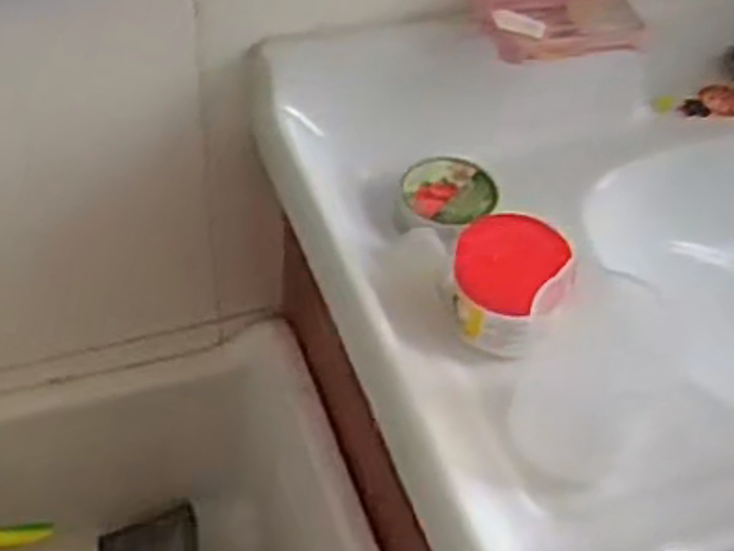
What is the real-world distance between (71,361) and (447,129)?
460 mm

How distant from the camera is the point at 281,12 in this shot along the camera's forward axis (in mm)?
840

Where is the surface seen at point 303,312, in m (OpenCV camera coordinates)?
(-0.063, 0.037, 1.060)

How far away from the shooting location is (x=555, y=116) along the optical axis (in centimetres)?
90.3

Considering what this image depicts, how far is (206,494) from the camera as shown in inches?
46.92

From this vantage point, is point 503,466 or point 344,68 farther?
point 344,68

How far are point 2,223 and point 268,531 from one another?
467 mm

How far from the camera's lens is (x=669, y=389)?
657mm

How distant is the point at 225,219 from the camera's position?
0.99m

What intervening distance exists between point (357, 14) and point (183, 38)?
0.456 ft

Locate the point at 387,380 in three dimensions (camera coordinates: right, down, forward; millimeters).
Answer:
(13, 69, 698)

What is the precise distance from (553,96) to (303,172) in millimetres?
244

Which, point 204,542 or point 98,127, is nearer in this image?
point 98,127

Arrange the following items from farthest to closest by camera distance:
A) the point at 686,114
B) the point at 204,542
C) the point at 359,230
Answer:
the point at 204,542 > the point at 686,114 > the point at 359,230

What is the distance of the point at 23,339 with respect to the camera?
1019 millimetres

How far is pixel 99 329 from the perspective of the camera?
1052mm

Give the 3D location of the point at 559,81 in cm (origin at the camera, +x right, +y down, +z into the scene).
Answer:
(16.3, -16.5, 90.9)

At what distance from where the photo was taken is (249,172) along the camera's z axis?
94.2 cm

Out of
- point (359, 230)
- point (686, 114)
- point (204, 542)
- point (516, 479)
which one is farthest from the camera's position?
point (204, 542)

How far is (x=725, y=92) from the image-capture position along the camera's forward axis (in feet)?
3.24

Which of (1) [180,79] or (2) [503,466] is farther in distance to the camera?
(1) [180,79]

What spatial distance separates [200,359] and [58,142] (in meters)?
0.33

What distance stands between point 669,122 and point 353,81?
0.997ft
